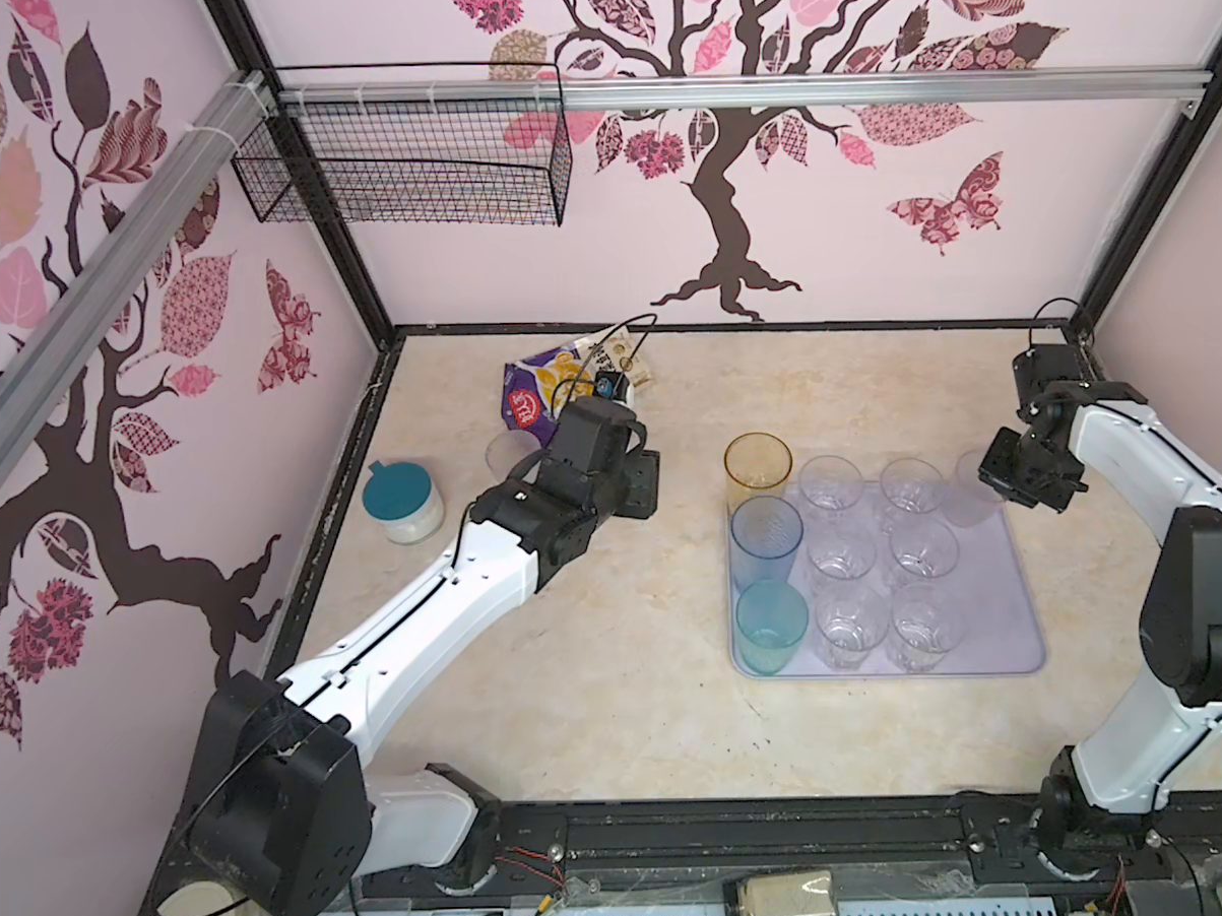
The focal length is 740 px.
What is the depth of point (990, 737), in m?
0.83
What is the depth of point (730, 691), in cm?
86.3
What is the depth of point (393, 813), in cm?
53.0
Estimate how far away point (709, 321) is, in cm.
125.6
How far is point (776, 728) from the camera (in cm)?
84.2
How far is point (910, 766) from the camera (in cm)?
81.7
